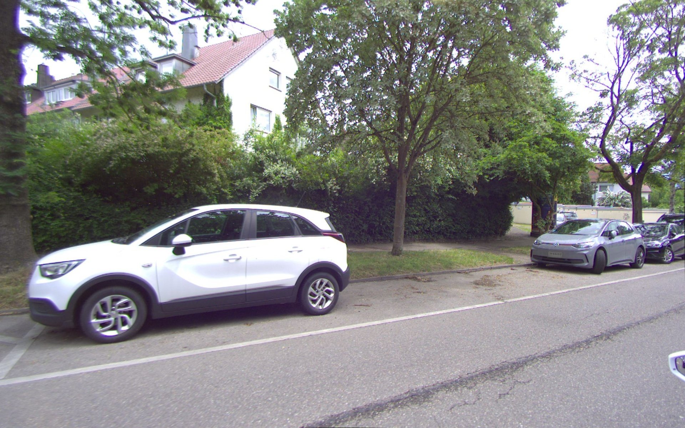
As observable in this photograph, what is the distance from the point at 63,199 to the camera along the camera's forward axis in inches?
356

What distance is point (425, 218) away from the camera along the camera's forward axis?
623 inches

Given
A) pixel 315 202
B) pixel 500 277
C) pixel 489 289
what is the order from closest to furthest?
pixel 489 289 < pixel 500 277 < pixel 315 202

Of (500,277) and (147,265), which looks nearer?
(147,265)

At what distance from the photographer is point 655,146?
61.2ft

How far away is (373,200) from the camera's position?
1412 centimetres

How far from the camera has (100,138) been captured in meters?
9.73

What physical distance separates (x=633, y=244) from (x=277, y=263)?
1214cm

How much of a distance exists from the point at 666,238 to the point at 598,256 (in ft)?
19.8

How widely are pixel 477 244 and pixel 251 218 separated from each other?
495 inches

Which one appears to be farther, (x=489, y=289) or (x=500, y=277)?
(x=500, y=277)

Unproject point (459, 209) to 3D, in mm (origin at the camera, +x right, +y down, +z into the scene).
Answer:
(5433, -302, 16723)

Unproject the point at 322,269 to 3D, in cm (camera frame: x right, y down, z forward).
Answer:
(-34, 78, 537)

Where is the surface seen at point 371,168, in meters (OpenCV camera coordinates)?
(1.02, -1.75, 13.26)

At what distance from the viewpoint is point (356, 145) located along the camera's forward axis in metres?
11.9

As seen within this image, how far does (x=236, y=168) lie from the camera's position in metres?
12.0

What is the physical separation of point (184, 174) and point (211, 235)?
6691 mm

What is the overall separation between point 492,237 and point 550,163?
210 inches

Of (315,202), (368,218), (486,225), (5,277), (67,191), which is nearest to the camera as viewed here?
(5,277)

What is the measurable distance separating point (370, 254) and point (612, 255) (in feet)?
23.7

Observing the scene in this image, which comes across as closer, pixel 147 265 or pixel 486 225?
pixel 147 265

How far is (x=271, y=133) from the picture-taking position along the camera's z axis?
12610 millimetres

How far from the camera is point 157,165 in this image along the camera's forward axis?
33.7ft
